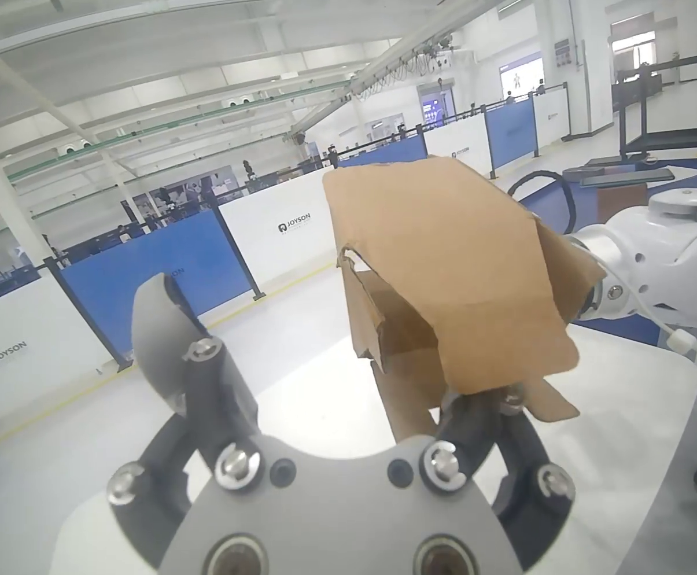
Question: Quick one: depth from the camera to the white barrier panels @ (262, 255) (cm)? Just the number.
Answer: 322

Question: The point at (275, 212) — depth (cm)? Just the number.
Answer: 314

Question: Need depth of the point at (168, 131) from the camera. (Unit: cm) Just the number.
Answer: 443

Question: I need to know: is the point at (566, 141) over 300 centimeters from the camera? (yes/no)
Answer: Yes

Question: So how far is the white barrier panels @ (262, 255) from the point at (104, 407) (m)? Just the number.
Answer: 2.01

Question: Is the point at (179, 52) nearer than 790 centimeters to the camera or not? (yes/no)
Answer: Yes

